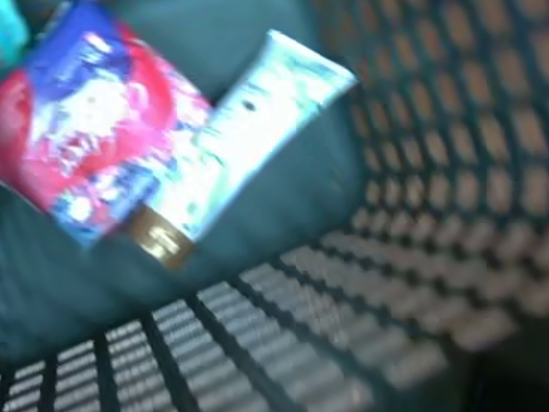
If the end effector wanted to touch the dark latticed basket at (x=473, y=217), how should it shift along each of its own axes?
6.6 in right / 2.5 in down / 7.6 in forward

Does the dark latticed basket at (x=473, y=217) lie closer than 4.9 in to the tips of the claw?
no

